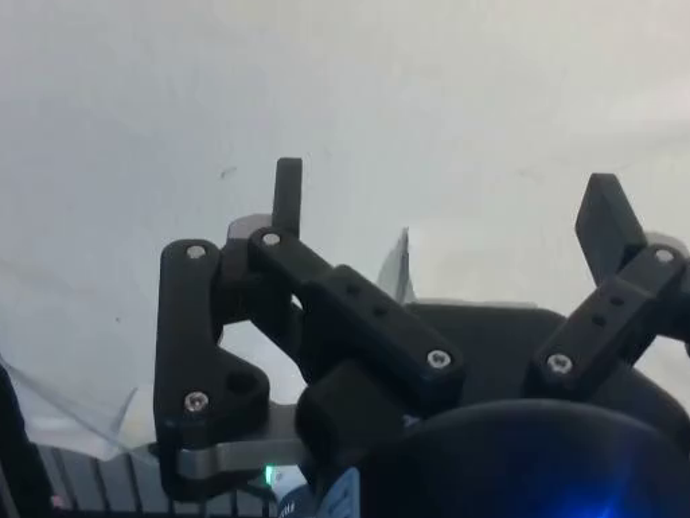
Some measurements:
Point column 657, row 218 is at a depth of 68.1 cm.
Of point column 456, row 272 and point column 252, row 494, the one nearer the lens is point column 456, row 272.
From where the picture was taken, point column 106, row 300 is about 75.2 cm away.
Looking through the camera, point column 82, row 327 is about 78.1 cm away.
Measured from the camera, point column 183, row 116 is 60.2 cm away.
From the lens, point column 687, row 88 is about 58.9 cm away.
